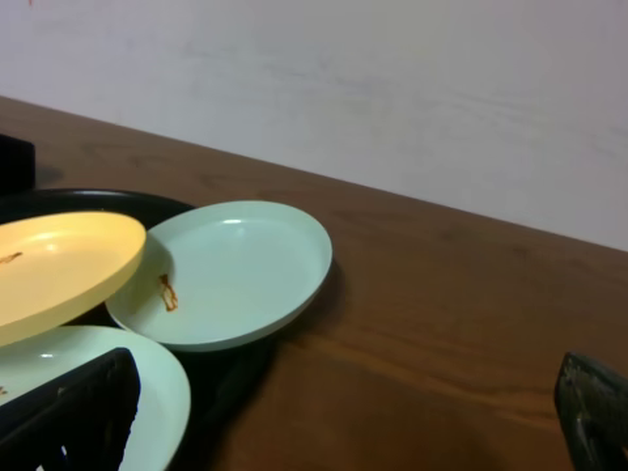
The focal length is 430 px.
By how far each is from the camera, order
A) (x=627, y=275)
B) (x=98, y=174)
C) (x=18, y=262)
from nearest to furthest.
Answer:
1. (x=18, y=262)
2. (x=627, y=275)
3. (x=98, y=174)

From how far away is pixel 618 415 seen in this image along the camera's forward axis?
0.071 metres

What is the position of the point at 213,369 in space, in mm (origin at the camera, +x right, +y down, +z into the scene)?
(-68, 91, 294)

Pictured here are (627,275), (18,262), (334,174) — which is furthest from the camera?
(334,174)

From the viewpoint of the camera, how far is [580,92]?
477mm

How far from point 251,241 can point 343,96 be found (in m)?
0.277

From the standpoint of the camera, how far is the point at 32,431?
68 mm

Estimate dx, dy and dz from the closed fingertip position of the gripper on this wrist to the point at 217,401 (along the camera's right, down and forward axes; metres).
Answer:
(-0.065, 0.067, 0.170)

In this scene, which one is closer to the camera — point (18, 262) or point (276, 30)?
point (18, 262)

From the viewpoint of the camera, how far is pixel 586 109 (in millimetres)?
482

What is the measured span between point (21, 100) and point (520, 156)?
2.710 feet

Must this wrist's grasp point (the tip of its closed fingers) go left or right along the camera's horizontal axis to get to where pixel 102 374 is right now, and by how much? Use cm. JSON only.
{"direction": "left", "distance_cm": 4.7}

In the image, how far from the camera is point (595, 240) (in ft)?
1.773

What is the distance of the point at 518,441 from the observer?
277 millimetres

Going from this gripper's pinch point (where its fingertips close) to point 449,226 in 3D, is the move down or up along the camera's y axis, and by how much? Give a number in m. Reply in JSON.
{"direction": "up", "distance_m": 0.045}

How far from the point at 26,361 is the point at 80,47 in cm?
58.4

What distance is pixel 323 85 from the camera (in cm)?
58.0

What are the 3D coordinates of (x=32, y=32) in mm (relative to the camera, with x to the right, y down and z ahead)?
(-452, -327, 706)

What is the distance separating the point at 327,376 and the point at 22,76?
773mm

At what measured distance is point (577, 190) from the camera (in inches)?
20.65

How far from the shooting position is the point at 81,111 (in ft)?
2.445

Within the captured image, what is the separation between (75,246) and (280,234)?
0.179 meters

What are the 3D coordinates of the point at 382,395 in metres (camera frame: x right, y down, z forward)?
(0.050, 0.115, 0.301)

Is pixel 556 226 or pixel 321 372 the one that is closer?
pixel 321 372

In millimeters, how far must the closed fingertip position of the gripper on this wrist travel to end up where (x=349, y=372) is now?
232

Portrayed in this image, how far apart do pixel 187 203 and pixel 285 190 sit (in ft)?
0.474

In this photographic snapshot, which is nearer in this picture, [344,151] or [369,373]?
[369,373]
